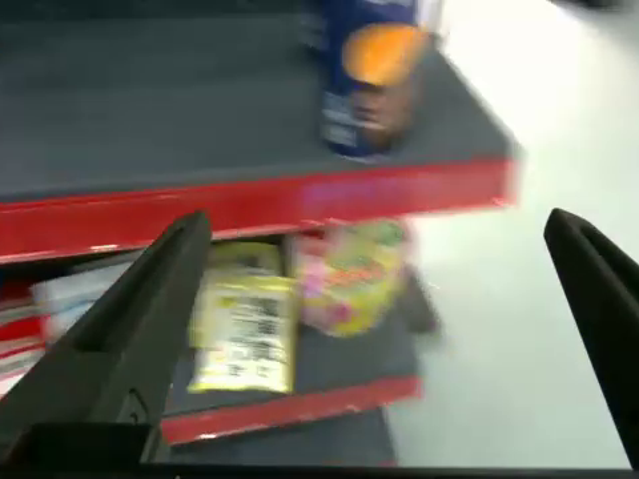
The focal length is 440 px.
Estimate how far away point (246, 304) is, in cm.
68.9
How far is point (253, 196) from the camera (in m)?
0.30
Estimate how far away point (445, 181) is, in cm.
32.7
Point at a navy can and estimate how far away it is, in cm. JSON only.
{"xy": [374, 35], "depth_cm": 24.3}
